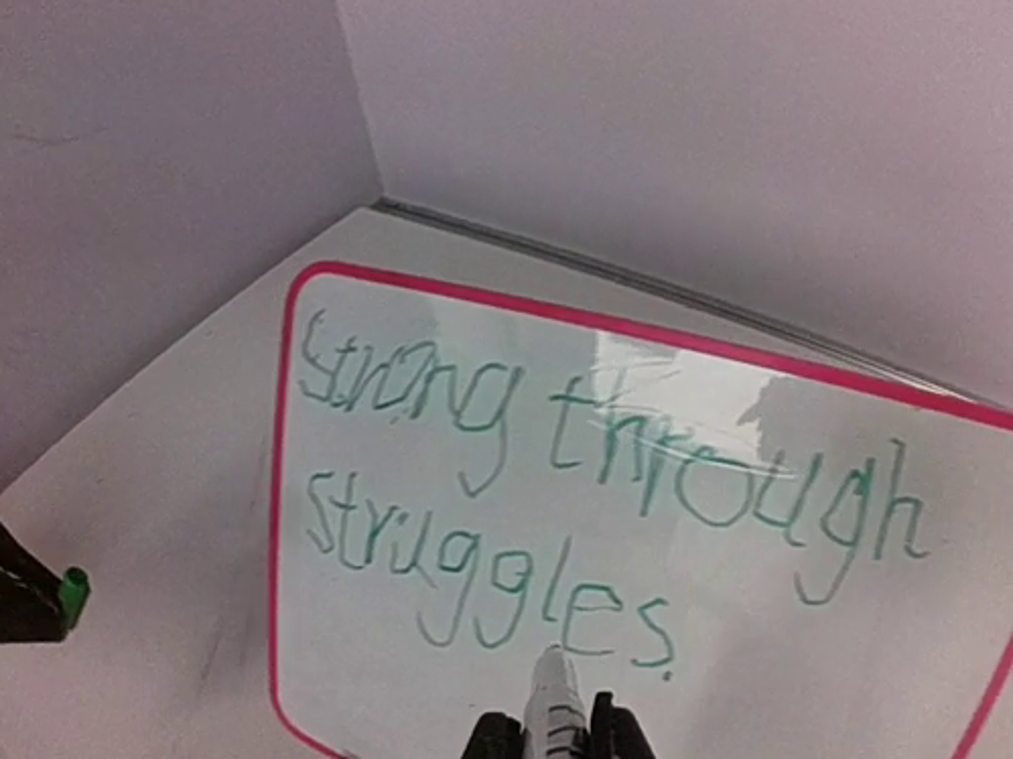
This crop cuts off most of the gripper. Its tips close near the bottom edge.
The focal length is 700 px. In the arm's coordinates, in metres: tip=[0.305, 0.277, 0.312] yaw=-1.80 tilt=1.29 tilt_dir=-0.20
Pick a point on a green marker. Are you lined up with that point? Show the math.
Green marker: pixel (72, 591)
Going straight down, the gripper lands at: (567, 738)
Offset right in the picture: about -0.210 m
Offset up in the picture: about 0.081 m
Picture right, in the arm's axes = (cos(yaw), sin(yaw)) = (cos(-1.80), sin(-1.80)) = (-0.227, -0.974)
Picture up, in the arm's axes = (-sin(yaw), cos(yaw)) = (0.974, -0.227)
Move = offset right * picture right + offset up * picture up = -0.210 * (-0.227, -0.974) + 0.081 * (0.974, -0.227) = (0.127, 0.186) m
New position = tip + move = (0.305, 0.277) + (0.127, 0.186) = (0.432, 0.463) m
Distance to move = sqrt(0.127^2 + 0.186^2) = 0.225 m
Lined up (within 0.02 m)? 0.225 >= 0.02, so no
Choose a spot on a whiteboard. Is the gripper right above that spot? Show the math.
Whiteboard: pixel (794, 555)
Going straight down, the gripper lands at: (567, 738)
Offset right in the picture: about 0.079 m
Offset up in the picture: about 0.107 m
Picture right, in the arm's axes = (cos(yaw), sin(yaw)) = (cos(-1.80), sin(-1.80)) = (-0.227, -0.974)
Picture up, in the arm's axes = (-sin(yaw), cos(yaw)) = (0.974, -0.227)
Move = offset right * picture right + offset up * picture up = 0.079 * (-0.227, -0.974) + 0.107 * (0.974, -0.227) = (0.086, -0.101) m
New position = tip + move = (0.305, 0.277) + (0.086, -0.101) = (0.391, 0.176) m
Distance to move = sqrt(0.086^2 + (-0.101)^2) = 0.133 m
Lined up (within 0.02 m)? 0.133 >= 0.02, so no
